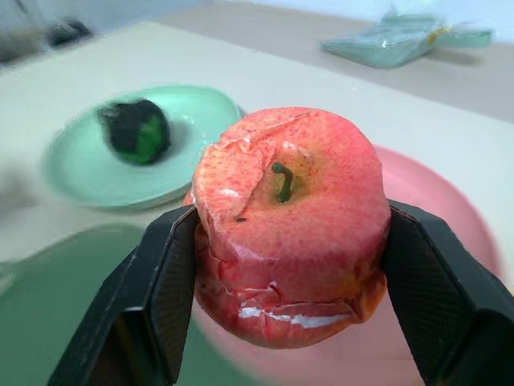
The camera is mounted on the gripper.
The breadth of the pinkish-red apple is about 2 inches.
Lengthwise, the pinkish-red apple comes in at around 3 inches.
